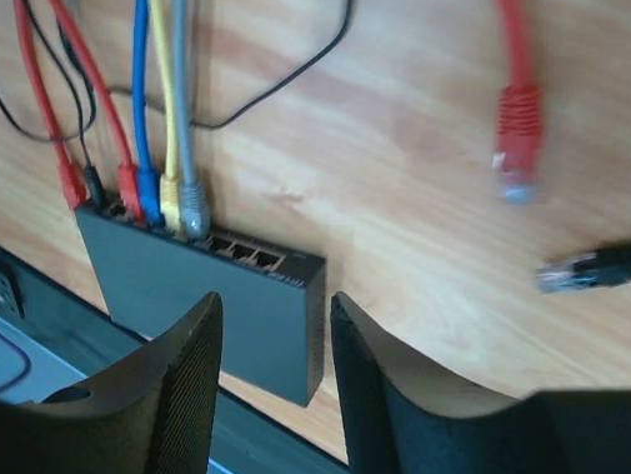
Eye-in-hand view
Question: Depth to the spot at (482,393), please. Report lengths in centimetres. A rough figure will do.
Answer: Approximately 7 centimetres

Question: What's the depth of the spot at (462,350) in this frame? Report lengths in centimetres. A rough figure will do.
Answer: Approximately 24 centimetres

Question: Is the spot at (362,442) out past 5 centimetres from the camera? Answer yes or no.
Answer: Yes

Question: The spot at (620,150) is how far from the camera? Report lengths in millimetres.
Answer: Approximately 163 millimetres

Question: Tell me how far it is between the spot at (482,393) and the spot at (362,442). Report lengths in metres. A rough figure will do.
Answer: Approximately 0.03 metres

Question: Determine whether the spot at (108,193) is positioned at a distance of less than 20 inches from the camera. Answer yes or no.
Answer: Yes

